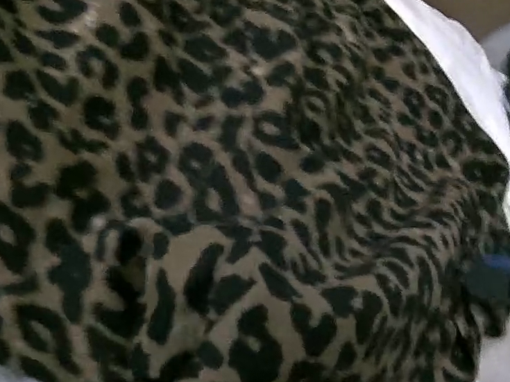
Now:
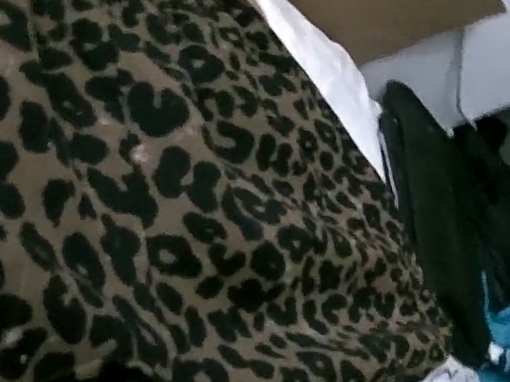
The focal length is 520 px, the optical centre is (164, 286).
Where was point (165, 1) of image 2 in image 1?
out of view
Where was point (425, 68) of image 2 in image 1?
out of view
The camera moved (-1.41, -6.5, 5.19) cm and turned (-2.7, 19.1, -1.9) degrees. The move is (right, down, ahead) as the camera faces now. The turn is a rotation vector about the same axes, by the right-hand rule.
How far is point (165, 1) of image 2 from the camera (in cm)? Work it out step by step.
Same point in image 1: out of view, so can't triangulate
Depth: about 27.2 cm
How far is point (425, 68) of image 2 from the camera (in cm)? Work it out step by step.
Same point in image 1: out of view, so can't triangulate
Depth: about 57.1 cm
